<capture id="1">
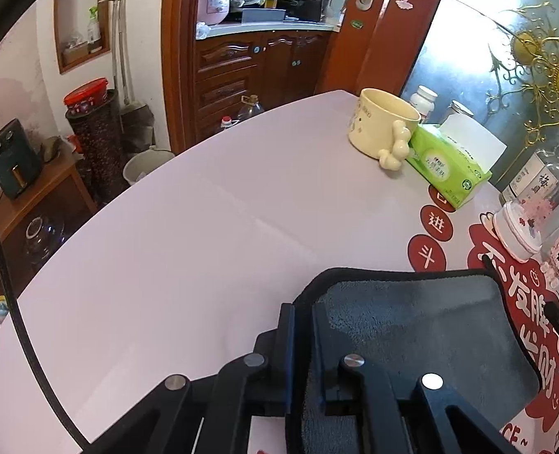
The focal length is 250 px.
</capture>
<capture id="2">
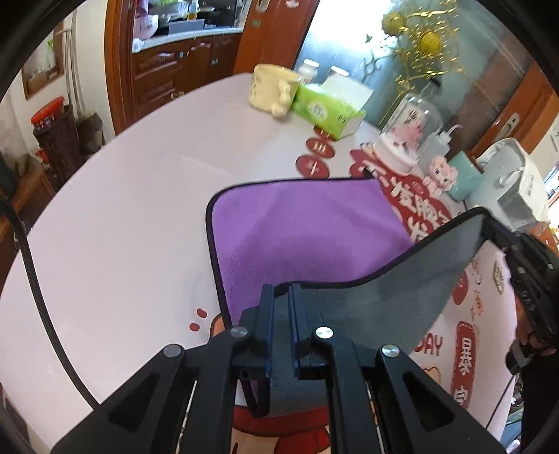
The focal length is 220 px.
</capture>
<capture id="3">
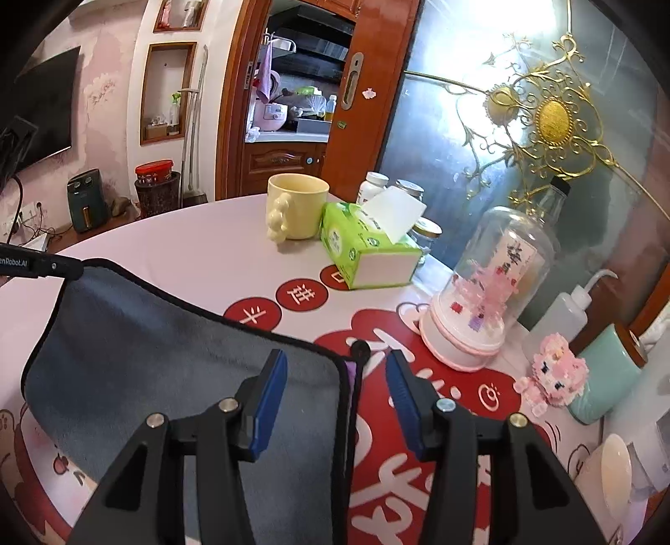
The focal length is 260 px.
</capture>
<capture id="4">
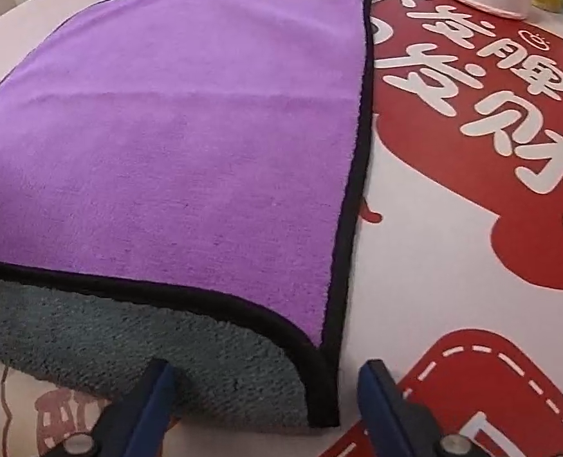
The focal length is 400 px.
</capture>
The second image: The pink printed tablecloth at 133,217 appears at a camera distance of 198 mm.
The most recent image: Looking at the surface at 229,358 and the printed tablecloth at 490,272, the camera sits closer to the surface at 229,358.
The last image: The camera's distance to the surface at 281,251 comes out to 150 mm.
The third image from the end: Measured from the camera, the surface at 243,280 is 194 mm away.
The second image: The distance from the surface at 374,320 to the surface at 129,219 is 267 mm.
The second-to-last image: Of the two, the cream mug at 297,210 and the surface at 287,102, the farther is the surface at 287,102.
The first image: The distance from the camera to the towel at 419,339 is 180 mm.
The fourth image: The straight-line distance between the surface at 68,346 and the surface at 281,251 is 87 mm.
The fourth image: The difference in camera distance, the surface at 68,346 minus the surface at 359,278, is -27 mm.
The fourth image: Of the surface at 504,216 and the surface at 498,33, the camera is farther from the surface at 498,33.
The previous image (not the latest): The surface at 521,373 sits 265 mm from the camera.
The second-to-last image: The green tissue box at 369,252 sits 294 mm from the camera.
